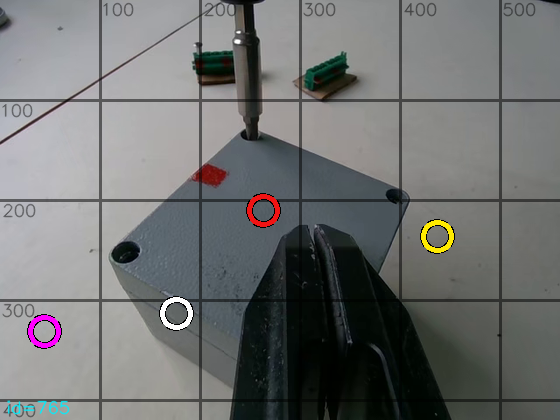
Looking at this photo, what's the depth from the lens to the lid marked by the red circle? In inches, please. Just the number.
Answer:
4.6
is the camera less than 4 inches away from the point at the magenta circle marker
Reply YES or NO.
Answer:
NO
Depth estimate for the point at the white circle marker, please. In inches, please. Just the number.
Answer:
4.0
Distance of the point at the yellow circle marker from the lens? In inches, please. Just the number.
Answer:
7.4
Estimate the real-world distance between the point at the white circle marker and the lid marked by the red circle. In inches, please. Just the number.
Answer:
1.7
